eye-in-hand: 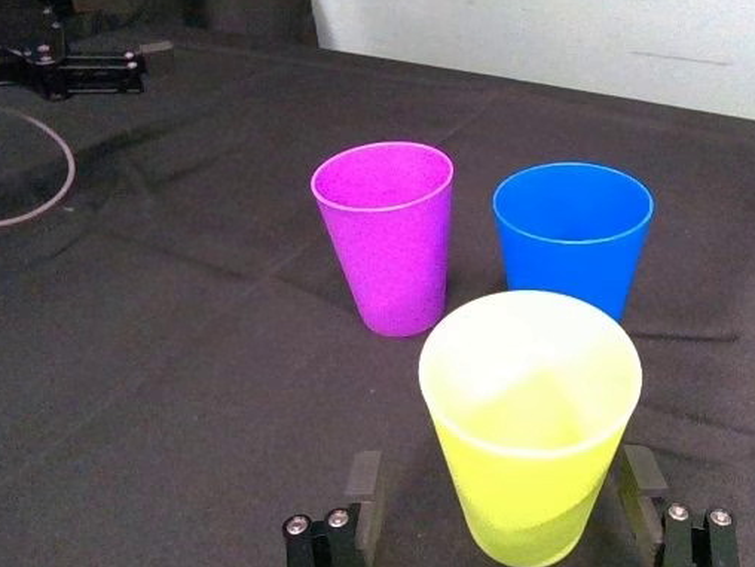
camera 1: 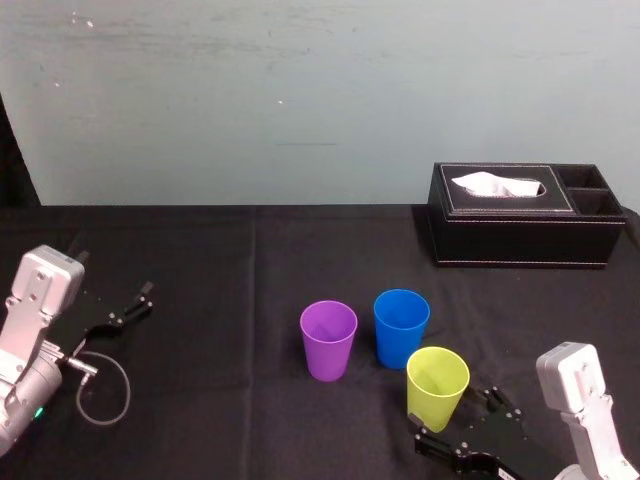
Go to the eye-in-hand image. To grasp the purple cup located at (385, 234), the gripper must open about 2 inches.
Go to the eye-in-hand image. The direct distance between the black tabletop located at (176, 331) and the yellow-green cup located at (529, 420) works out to 8 inches.
